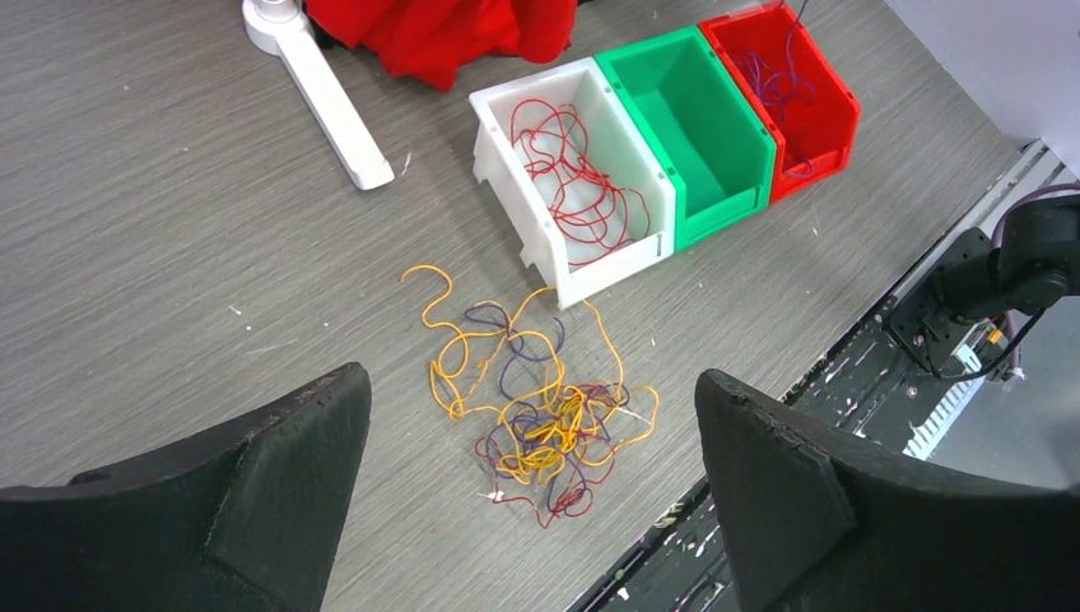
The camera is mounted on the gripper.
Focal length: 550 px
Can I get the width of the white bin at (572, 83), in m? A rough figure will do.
Approximately 0.13 meters

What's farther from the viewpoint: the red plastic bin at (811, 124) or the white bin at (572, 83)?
The red plastic bin

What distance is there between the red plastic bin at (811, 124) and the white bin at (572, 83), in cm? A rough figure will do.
Approximately 28 centimeters

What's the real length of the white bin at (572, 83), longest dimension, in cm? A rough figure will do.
Approximately 19 centimeters

